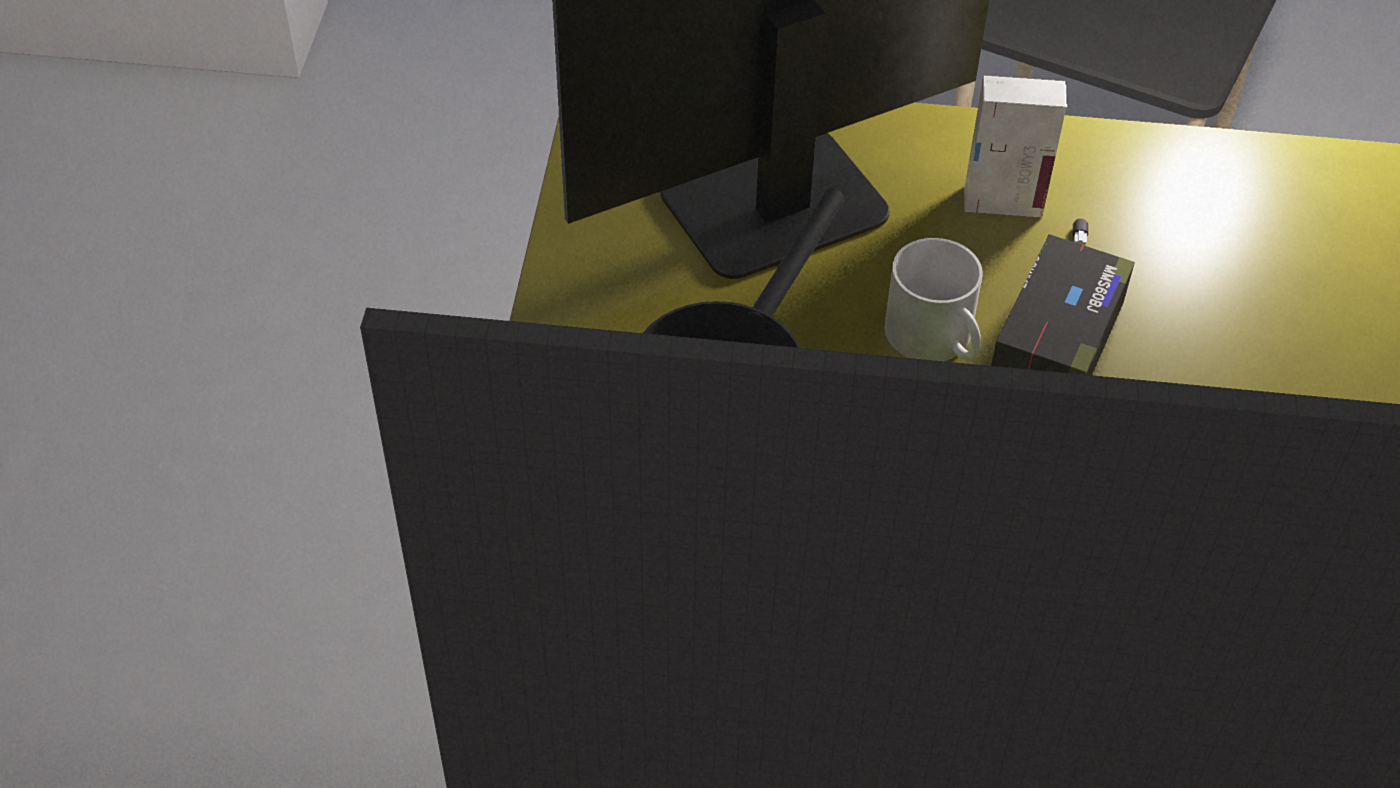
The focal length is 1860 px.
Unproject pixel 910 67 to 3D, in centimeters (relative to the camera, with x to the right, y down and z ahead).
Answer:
(22.9, -35.5, 201.8)

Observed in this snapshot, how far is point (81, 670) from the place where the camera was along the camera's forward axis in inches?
107.69

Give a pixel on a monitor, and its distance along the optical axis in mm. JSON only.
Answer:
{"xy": [741, 104], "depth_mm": 1931}

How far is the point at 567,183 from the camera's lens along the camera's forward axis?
6.202ft

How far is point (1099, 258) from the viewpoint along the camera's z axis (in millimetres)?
1943

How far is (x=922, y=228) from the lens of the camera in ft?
6.75

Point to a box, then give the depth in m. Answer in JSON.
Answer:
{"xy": [1014, 145], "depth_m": 1.995}

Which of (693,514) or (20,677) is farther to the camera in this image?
(20,677)

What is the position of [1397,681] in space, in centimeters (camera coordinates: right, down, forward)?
(59.0, 24.3, 157.0)

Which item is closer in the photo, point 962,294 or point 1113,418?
point 1113,418

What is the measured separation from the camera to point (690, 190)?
6.817ft

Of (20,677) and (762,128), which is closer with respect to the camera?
(762,128)

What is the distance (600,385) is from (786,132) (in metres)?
0.65

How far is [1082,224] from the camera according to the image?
2047mm

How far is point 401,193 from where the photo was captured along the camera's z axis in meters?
3.39

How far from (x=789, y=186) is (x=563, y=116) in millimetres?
309

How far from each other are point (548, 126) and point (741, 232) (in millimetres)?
1549

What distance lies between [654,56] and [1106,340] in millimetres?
558

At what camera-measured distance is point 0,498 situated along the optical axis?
2935mm
